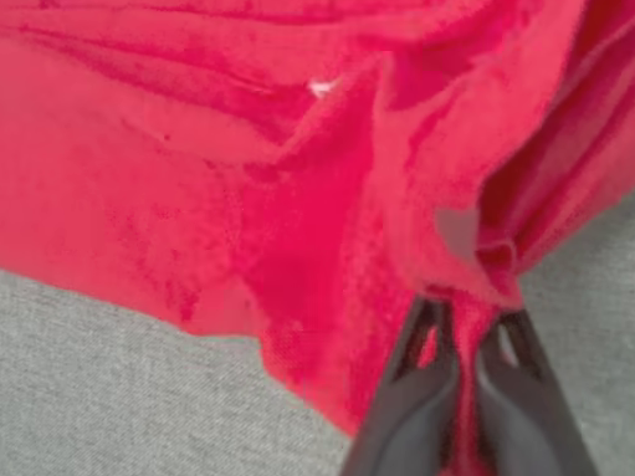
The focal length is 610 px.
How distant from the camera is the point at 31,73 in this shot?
191 millimetres

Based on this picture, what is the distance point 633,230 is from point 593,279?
0.013 metres

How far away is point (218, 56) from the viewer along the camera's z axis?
16.7 centimetres

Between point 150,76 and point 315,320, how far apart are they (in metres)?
0.079

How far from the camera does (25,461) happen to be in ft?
0.689

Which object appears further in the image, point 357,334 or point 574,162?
point 357,334

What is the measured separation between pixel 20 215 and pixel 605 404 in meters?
0.176

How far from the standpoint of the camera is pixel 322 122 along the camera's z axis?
0.142 m

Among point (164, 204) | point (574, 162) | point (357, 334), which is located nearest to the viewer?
point (574, 162)

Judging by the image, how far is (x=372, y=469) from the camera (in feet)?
0.222

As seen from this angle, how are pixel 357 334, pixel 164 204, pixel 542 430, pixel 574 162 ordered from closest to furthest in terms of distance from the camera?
pixel 542 430
pixel 574 162
pixel 357 334
pixel 164 204

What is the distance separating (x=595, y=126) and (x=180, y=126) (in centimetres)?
10.1

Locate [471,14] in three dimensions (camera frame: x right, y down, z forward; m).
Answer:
(0.032, -0.048, 0.127)

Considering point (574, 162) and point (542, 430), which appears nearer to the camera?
point (542, 430)

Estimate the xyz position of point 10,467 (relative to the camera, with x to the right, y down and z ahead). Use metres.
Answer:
(-0.095, 0.073, 0.214)

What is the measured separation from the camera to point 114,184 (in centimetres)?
18.4

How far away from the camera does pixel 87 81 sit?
0.588ft

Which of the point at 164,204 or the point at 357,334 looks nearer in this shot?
the point at 357,334

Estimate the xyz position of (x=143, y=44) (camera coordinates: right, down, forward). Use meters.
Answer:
(-0.046, -0.052, 0.180)

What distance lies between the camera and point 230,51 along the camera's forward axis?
6.47 inches

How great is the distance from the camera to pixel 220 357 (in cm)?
17.0

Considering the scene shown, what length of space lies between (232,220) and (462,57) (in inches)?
2.79

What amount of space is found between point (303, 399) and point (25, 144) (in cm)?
11.6
